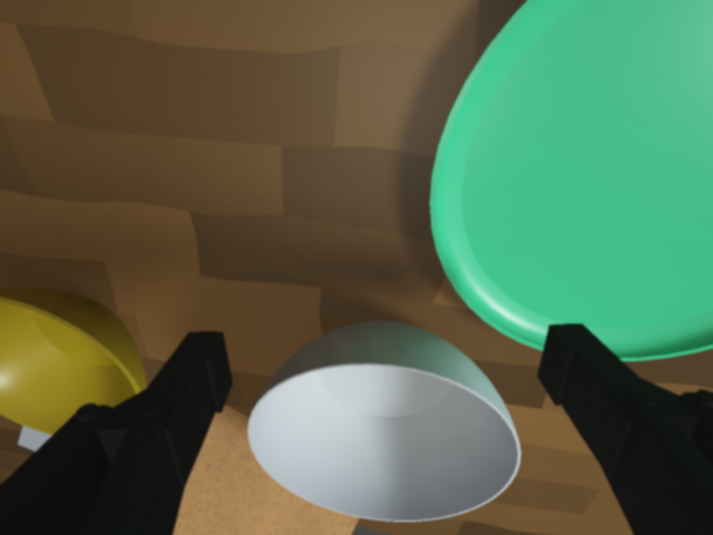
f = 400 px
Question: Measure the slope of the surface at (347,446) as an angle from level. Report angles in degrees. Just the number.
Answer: 60

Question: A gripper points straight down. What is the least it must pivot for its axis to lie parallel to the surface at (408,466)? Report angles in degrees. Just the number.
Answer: 25

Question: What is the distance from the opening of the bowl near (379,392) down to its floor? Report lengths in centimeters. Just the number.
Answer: 5

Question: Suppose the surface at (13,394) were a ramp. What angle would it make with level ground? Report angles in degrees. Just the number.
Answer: 61

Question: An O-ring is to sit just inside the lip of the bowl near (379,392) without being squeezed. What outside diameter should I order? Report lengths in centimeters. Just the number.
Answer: 12

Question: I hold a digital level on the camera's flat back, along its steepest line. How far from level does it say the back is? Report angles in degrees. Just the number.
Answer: 35

